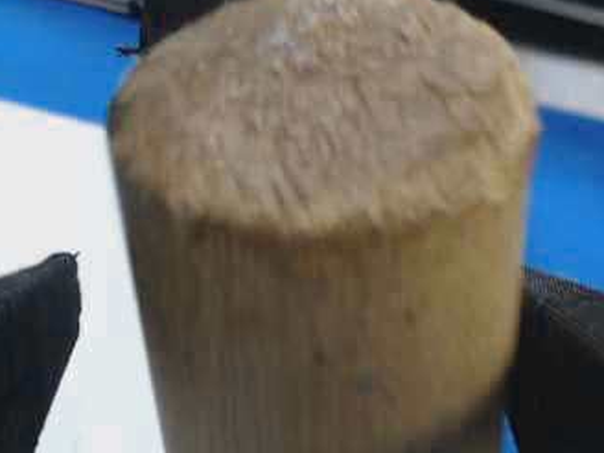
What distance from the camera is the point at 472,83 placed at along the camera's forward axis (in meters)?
0.107

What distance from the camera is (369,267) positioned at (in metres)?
0.096

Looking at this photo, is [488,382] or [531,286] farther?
[531,286]

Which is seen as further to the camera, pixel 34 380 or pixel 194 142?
pixel 34 380

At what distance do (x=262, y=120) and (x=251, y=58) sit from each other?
0.033 feet

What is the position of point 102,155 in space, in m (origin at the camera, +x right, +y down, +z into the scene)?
(-0.105, -0.037, 0.613)

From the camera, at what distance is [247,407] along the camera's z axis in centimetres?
10.7

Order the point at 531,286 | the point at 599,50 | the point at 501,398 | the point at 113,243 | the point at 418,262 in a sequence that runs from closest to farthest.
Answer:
the point at 418,262
the point at 501,398
the point at 531,286
the point at 113,243
the point at 599,50

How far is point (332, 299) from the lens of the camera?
97mm

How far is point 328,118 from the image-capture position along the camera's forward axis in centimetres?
10.4

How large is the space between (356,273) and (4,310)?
0.055 metres

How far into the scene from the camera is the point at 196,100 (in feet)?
0.348

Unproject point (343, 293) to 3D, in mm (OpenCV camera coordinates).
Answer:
(3, 6, 97)

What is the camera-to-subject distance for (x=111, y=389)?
0.478 meters

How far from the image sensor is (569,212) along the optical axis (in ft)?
2.260

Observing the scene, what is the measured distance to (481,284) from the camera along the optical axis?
10.4 centimetres

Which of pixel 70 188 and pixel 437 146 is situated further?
pixel 70 188

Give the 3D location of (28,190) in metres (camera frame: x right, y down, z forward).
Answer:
(-0.134, -0.018, 0.572)

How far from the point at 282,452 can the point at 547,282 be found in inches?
2.01

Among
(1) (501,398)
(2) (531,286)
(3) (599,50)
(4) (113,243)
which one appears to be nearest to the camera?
(1) (501,398)

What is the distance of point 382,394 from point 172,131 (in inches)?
1.18
